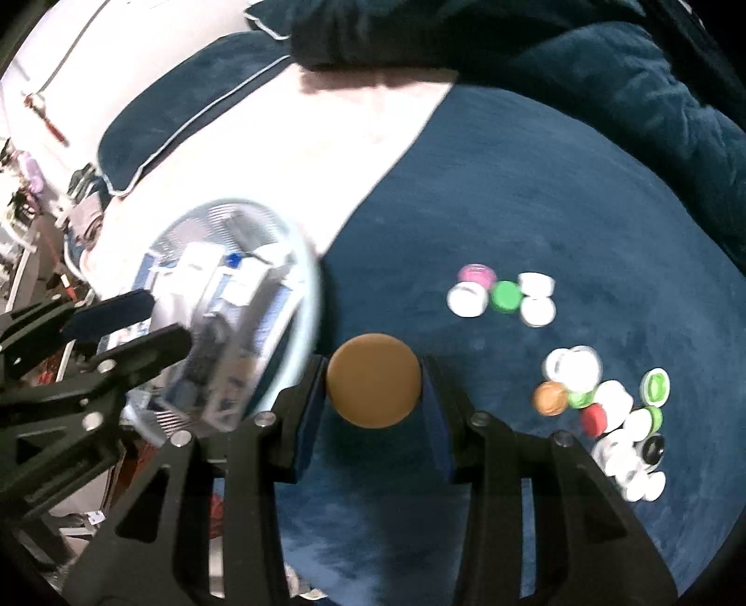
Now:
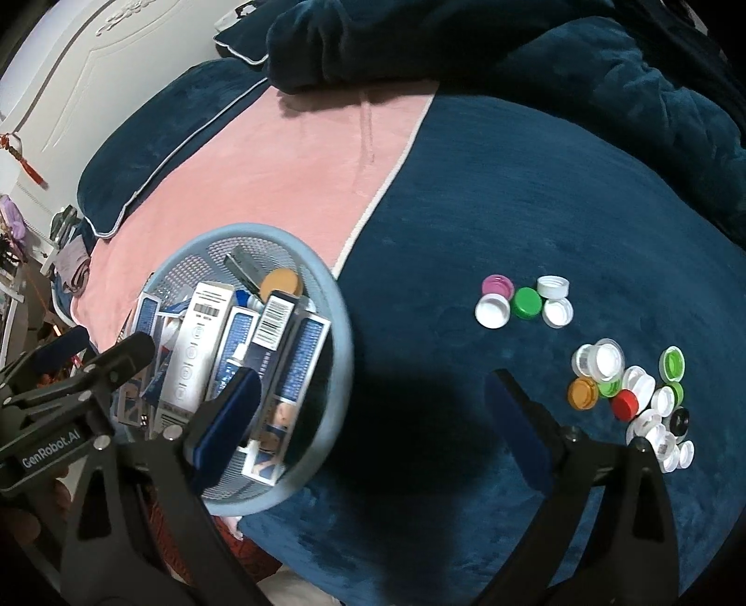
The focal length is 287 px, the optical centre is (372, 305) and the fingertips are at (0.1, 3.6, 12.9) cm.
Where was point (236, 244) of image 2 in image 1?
[233, 210]
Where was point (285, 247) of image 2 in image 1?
[276, 216]
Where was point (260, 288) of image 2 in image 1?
[250, 253]
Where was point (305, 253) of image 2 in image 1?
[292, 222]
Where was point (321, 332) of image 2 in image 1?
[289, 297]
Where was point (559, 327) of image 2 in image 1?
[536, 326]
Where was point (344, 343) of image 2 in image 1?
[310, 307]
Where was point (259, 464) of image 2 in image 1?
[219, 412]
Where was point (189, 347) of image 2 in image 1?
[175, 299]
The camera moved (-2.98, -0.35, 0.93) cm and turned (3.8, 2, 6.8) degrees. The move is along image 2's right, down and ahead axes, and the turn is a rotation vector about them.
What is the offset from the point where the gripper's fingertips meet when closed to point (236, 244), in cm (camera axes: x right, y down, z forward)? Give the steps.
In image 1: (233, 210)
Lens distortion: too large to triangulate
Depth ≈ 23.4 cm
Right of the camera ≈ -12.3 cm
Down from the camera ≈ -5.5 cm
From the fingertips = (right, down, depth) - fingertips = (-12.3, -5.5, 23.4) - (0.1, 3.6, 12.9) = (-12.4, -9.1, 10.5) cm
If I closed now, would that point be between the fingertips? no
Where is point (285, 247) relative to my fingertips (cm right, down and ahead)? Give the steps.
In image 1: (276, 216)
Lens distortion: too large to triangulate
Depth ≈ 21.6 cm
Right of the camera ≈ -6.8 cm
Down from the camera ≈ -4.6 cm
From the fingertips = (right, down, depth) - fingertips = (-6.8, -4.6, 21.6) - (0.1, 3.6, 12.9) = (-6.9, -8.2, 8.7) cm
If I closed now, would that point be between the fingertips? no
